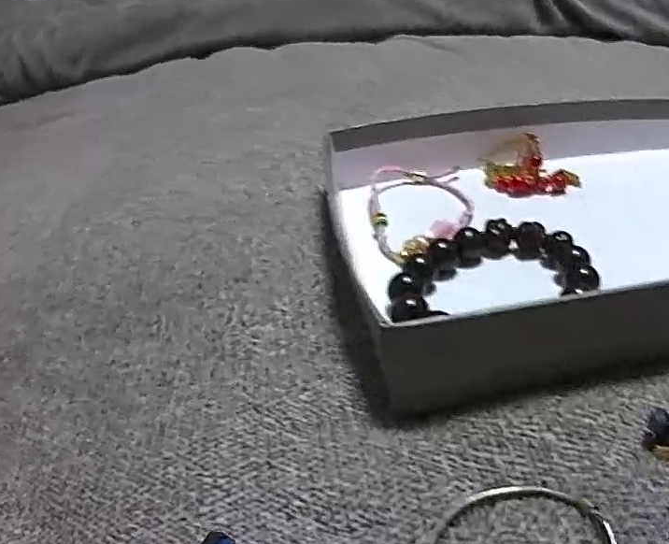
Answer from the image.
The estimated depth of the spot at <206, 325> from the camera is 0.227 m.
Relative to the camera, the spot at <480, 40> sits at a depth of 0.685 m.
Seen from the camera, of the spot at <244, 456> and the spot at <307, 128> the further one is the spot at <307, 128>.
Of the spot at <188, 203> and the spot at <156, 535>, the one farther from the camera is the spot at <188, 203>.
The depth at the spot at <240, 263> is 0.266 m.
